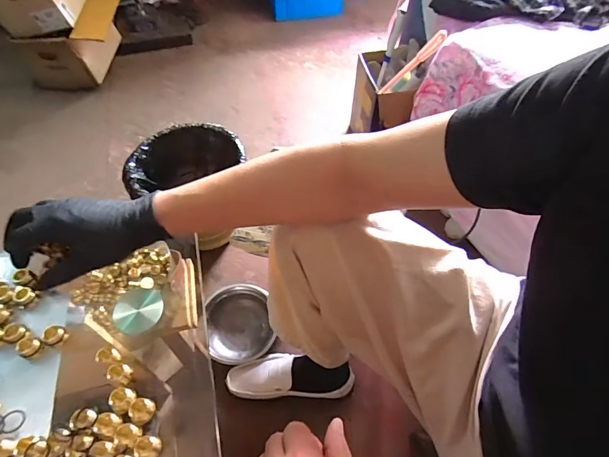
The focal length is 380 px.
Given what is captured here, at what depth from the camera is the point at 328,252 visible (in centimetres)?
44.9

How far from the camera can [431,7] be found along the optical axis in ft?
3.334

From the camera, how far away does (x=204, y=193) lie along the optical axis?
0.411m

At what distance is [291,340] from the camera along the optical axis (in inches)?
26.76

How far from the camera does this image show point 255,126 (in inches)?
57.31

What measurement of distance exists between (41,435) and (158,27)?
1769 millimetres

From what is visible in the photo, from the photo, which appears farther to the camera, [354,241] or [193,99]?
[193,99]

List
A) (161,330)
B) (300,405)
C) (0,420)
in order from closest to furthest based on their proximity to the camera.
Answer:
(0,420)
(161,330)
(300,405)

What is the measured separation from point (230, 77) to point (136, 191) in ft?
2.945

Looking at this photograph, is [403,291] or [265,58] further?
[265,58]

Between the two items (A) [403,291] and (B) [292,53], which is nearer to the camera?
(A) [403,291]

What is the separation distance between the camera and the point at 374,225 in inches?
17.59

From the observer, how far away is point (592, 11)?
0.856 m

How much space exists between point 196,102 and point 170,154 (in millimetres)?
571

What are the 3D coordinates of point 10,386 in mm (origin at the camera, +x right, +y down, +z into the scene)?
(-282, 152, 361)

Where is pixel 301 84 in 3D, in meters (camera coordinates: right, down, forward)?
(-0.011, -0.588, 1.527)

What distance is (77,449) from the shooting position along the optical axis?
1.050 ft

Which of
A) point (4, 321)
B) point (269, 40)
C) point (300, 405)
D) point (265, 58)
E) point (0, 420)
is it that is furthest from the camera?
point (269, 40)

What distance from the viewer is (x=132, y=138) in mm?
1298

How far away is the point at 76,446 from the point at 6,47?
1931mm

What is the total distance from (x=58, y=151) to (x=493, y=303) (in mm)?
1505

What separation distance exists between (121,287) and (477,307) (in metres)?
0.577

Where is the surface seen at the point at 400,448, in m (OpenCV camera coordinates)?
(0.194, 0.445, 0.761)
